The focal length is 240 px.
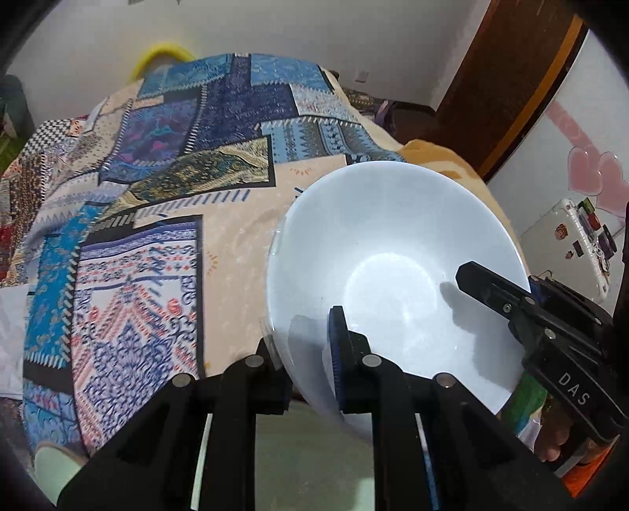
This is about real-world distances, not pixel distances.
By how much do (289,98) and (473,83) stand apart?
1.856 m

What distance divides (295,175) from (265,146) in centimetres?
13.6

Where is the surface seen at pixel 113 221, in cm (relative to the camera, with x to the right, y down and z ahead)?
(-23.3, -3.8, 20.5)

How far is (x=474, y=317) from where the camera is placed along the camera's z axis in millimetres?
127

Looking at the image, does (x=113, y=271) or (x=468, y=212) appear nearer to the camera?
(x=468, y=212)

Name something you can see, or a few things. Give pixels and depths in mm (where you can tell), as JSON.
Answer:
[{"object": "dark wooden door", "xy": [507, 79]}, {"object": "white bowl", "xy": [393, 251], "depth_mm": 143}]

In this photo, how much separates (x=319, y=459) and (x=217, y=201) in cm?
24.4

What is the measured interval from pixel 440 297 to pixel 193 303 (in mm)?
189

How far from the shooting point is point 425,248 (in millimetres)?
144

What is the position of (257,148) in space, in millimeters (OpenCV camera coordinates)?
(-90, -165, 344)

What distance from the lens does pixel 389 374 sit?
6.5 centimetres

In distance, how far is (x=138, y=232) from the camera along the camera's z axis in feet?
0.658

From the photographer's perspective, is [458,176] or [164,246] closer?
[164,246]

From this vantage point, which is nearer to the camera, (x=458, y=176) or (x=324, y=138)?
(x=458, y=176)

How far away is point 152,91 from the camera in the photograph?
390 mm

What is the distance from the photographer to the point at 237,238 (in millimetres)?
214

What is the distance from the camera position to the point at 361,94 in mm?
1182

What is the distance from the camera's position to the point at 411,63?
1.293 meters
